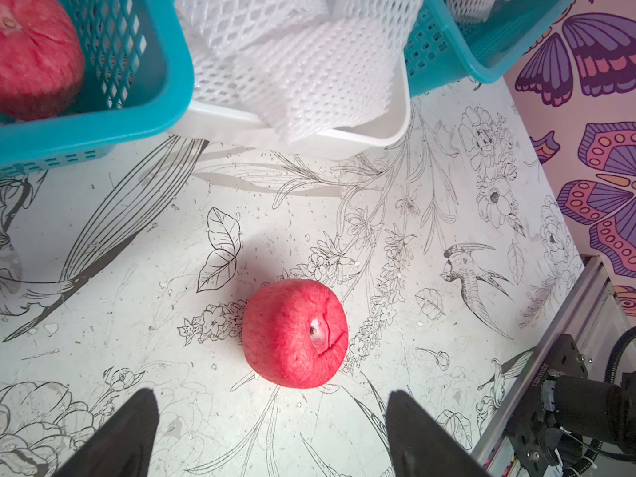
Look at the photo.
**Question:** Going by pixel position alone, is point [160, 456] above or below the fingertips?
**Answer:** In the 2D image, point [160, 456] is below the fingertips.

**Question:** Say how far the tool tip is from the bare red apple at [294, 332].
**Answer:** Around 0.090 m, I'd say.

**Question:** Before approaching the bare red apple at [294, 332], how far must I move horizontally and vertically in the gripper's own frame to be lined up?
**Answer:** Move the gripper 0.012 m right and 0.044 m down.

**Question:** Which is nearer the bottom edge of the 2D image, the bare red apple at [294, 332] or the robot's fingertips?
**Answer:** The robot's fingertips are closer to the bottom edge than the bare red apple at [294, 332].

